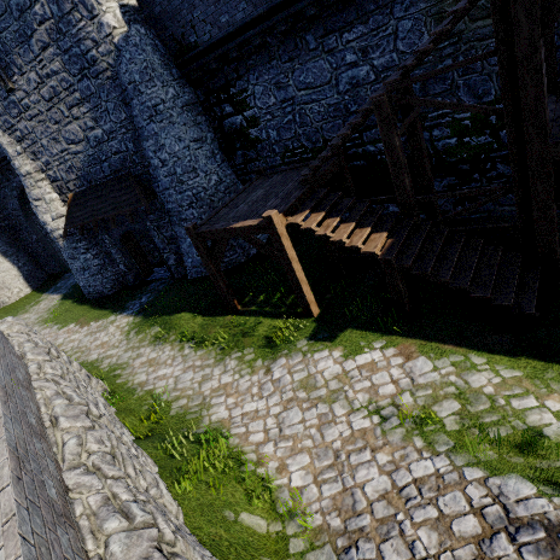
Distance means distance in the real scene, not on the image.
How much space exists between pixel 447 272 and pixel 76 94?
47.2 feet

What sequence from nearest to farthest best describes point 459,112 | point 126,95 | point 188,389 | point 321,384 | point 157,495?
point 157,495 → point 321,384 → point 188,389 → point 459,112 → point 126,95

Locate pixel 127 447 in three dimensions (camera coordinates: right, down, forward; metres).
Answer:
(-2.50, 2.70, 6.12)

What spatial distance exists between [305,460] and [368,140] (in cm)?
970

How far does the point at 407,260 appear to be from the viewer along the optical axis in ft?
28.4

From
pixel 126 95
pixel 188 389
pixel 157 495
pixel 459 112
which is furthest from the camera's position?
pixel 126 95

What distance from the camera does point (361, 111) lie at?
8.72 m

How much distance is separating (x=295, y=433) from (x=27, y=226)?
26.6m

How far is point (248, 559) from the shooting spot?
5608 millimetres

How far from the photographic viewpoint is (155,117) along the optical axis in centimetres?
1310

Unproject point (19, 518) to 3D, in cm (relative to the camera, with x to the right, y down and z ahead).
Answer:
(-180, 164, 254)

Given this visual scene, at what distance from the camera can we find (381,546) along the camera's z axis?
18.1ft

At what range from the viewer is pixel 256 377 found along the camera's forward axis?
384 inches

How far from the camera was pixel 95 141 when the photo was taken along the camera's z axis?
15.0m

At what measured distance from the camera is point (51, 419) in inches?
205

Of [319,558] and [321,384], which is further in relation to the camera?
[321,384]

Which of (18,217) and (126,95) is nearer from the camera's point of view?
(126,95)

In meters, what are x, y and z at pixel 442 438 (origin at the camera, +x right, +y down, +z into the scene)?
(2.55, 2.52, 6.57)

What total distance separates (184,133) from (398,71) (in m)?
7.80

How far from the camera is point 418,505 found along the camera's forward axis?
18.9 ft

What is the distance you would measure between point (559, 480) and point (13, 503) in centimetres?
632

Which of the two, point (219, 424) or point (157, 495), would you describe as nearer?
point (157, 495)

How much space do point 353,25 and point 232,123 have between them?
18.2 feet
